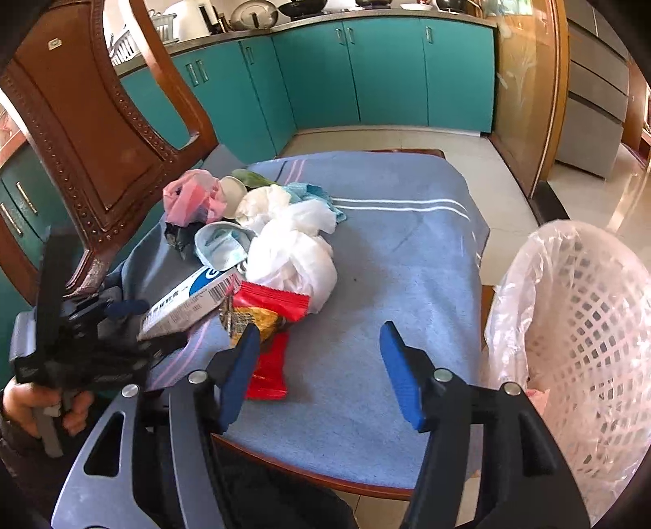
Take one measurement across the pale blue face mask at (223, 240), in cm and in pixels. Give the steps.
Physical size ≈ 4.6 cm
Edges: (210, 268), (232, 222)
Size in pixels = √((232 − 210)² + (268 − 222)²) = 51 px
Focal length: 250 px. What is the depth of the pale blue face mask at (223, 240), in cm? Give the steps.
Depth = focal length × physical size ÷ size in pixels = 250 × 4.6 ÷ 51 = 22.5 cm
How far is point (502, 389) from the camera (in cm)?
6.2
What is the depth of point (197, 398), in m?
0.062
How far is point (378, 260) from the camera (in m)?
0.220
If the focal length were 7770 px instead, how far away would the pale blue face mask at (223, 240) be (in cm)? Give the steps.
Depth = focal length × physical size ÷ size in pixels = 7770 × 4.6 ÷ 51 = 700.8 cm
